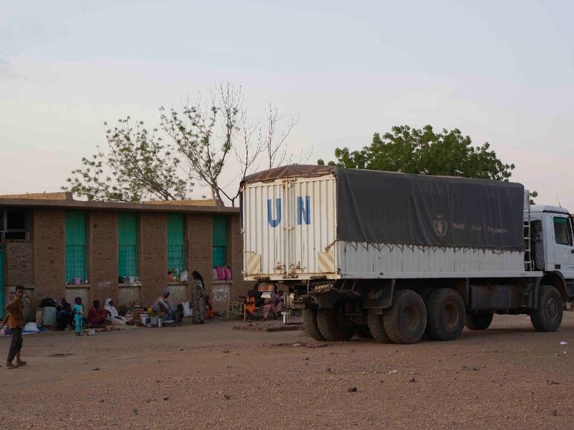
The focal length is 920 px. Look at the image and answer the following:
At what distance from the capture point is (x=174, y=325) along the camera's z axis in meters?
26.6

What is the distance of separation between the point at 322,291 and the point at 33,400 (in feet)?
22.4

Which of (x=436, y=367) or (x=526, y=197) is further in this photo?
(x=526, y=197)

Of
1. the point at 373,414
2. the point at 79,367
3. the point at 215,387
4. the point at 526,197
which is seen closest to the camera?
the point at 373,414

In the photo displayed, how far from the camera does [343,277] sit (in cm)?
1676

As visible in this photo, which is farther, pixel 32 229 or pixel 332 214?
pixel 32 229

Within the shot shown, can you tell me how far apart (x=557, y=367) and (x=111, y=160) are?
41.0 metres

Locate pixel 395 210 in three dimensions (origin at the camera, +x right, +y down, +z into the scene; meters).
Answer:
(2.16, -0.09, 18.11)

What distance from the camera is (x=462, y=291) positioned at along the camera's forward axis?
19575mm

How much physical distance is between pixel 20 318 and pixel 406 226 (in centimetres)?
755

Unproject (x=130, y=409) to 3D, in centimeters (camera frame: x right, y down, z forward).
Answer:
(-180, 224, 1052)

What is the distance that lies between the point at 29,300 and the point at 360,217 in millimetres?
11210

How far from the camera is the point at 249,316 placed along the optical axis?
2784 cm

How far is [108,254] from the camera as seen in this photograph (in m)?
26.7

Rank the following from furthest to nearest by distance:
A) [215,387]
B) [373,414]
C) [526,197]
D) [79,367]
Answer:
[526,197], [79,367], [215,387], [373,414]

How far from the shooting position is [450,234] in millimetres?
19044

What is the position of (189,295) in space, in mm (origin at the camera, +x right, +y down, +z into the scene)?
(-3082, 2574, 29065)

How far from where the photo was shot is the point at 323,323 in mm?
18921

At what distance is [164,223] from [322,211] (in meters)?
12.1

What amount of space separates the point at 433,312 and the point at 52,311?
11.0m

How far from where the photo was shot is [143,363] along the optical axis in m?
15.7

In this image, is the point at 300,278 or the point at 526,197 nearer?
the point at 300,278

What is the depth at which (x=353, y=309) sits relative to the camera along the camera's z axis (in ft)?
60.3
